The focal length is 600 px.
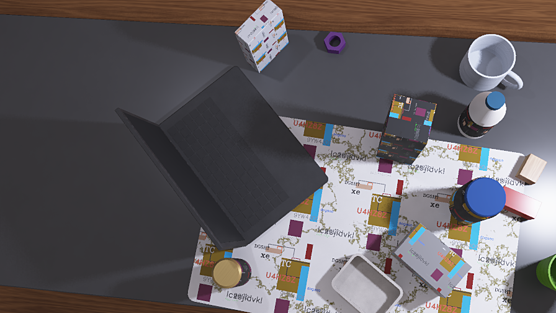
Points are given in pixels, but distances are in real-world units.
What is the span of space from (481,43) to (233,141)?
0.524m

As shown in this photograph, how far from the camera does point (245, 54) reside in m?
1.187

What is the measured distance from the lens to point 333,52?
1.227 metres

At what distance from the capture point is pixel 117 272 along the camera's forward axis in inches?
47.01

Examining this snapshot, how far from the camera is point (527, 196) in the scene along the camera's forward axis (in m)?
1.110

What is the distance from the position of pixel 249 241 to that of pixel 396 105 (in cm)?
39.7

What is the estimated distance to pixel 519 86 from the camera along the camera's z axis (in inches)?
44.46

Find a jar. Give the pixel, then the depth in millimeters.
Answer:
(477, 200), 1009 millimeters

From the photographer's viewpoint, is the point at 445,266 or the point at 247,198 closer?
the point at 445,266

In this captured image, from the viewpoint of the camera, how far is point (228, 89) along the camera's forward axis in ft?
4.029

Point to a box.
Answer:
(262, 35)

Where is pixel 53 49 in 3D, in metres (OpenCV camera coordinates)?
(-0.486, -0.231, 1.295)

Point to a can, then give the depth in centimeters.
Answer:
(231,272), 103.9 centimeters

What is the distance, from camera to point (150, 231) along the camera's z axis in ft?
3.946

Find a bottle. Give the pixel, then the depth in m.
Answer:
[481,114], 1.045 m

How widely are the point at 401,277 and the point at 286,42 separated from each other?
0.522m

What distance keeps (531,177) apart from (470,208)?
7.58 inches

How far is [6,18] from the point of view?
1.320 m

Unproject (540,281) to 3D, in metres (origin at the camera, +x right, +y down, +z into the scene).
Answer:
(0.486, 0.231, 1.106)

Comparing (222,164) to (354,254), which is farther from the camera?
(222,164)

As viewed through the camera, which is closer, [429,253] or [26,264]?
[429,253]
